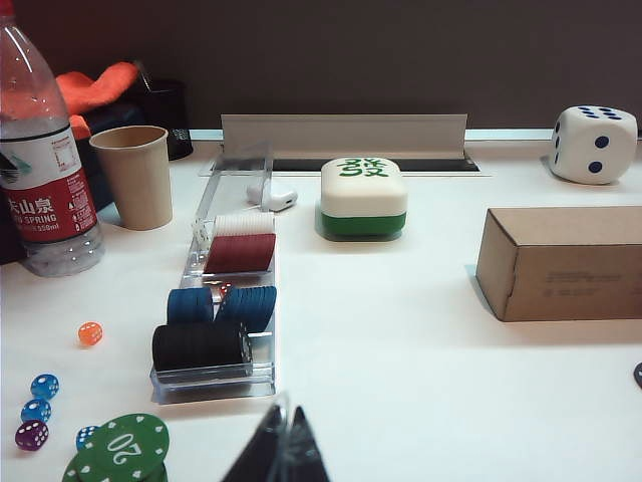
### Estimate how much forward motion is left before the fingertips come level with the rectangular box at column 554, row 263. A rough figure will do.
9 inches

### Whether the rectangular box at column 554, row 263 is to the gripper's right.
Yes

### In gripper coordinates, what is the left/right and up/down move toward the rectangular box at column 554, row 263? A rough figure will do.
Right: 7 inches, down: 4 inches

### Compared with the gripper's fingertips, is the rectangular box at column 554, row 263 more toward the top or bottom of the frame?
Top

